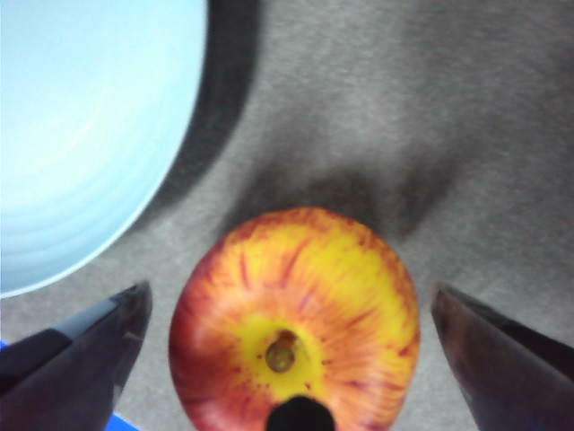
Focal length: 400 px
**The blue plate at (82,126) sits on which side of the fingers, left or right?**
left

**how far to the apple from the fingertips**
~1.5 inches

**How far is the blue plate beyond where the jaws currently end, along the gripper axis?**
~1.5 inches

